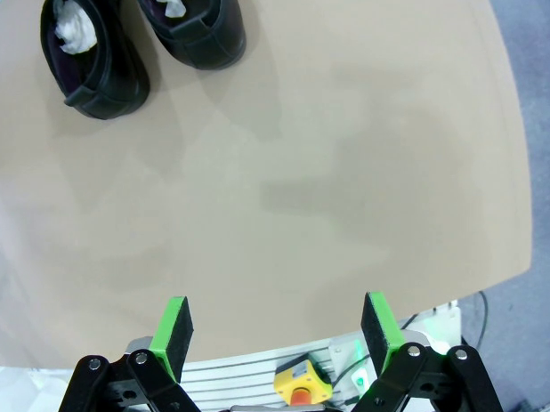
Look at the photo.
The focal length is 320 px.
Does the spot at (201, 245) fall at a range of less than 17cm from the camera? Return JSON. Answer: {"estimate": false}
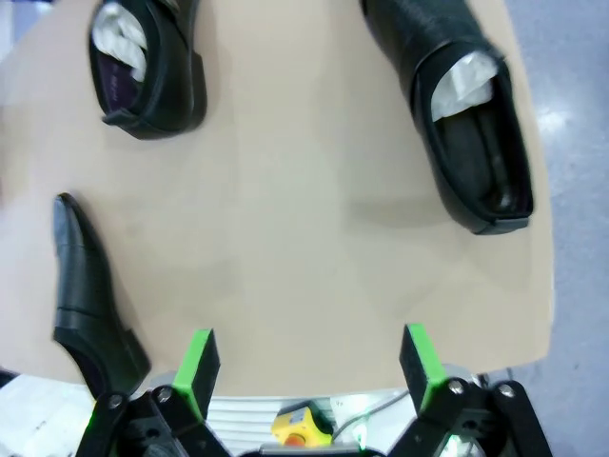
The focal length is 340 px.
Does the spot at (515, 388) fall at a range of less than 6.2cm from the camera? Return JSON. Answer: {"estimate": false}
